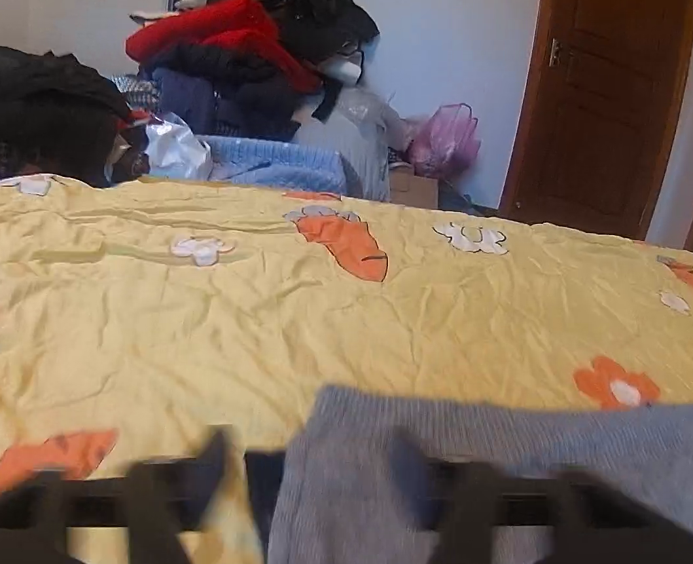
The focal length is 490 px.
How far into the scene is the yellow flower-printed bedsheet at [186, 342], counting from the camera?
0.34 meters.
How far into the scene is the grey knitted garment at [556, 439], counting from the camera?
0.30 meters.
How far into the scene is pixel [669, 75], counting from the camera?
1.98 meters.
